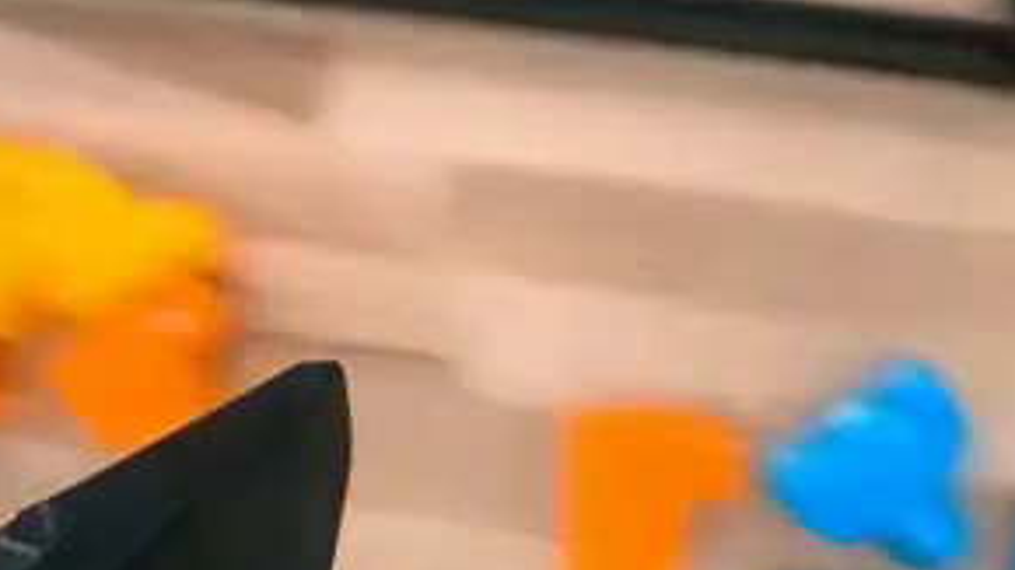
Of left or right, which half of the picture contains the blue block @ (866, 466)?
right
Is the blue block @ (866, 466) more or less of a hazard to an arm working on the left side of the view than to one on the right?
less
